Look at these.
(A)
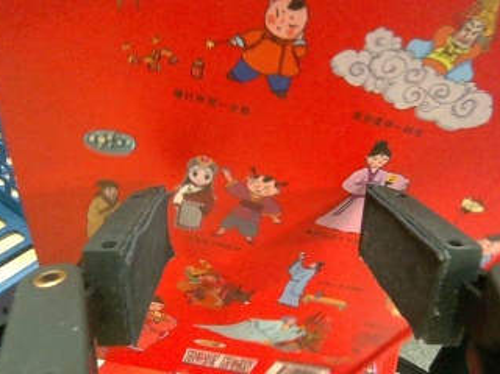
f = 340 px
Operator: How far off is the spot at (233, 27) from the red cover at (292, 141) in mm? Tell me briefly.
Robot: Best guess: 33 mm.
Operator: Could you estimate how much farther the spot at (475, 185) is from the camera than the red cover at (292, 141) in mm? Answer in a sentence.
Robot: The spot at (475, 185) is 26 mm farther back.
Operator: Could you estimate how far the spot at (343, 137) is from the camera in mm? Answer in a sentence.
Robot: The camera is 106 mm from the spot at (343, 137).
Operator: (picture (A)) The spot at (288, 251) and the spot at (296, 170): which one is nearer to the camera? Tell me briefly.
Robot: Closer: the spot at (296, 170)
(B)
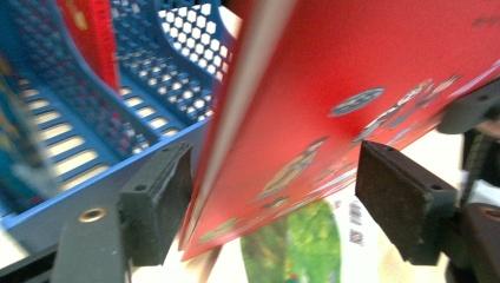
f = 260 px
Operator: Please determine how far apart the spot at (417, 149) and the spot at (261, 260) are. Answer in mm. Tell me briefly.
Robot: Just about 280 mm.
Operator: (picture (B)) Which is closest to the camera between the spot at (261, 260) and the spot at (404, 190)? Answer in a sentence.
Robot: The spot at (404, 190) is nearer the lens.
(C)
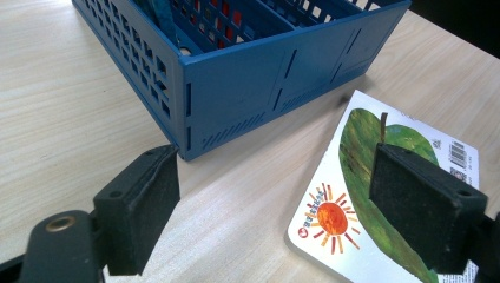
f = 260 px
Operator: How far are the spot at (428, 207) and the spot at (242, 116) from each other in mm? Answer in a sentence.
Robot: It comes to 143 mm.
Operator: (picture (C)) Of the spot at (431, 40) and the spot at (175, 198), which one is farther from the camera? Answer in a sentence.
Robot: It's the spot at (431, 40).
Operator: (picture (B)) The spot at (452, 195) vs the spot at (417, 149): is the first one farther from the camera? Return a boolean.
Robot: false
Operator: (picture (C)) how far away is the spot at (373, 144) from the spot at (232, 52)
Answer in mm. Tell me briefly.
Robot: Approximately 154 mm.
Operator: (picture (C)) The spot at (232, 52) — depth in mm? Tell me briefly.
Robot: Roughly 139 mm.
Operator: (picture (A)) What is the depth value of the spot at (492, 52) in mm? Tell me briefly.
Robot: Depth: 94 mm.
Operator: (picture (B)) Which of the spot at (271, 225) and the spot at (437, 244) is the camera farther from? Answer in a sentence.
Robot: The farther one is the spot at (271, 225).
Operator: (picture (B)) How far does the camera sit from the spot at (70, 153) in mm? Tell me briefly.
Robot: 236 mm.
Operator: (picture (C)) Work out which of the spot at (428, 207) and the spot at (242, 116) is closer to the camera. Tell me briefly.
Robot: The spot at (428, 207), I think.
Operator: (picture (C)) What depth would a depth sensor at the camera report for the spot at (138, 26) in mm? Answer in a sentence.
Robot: It's roughly 155 mm from the lens.
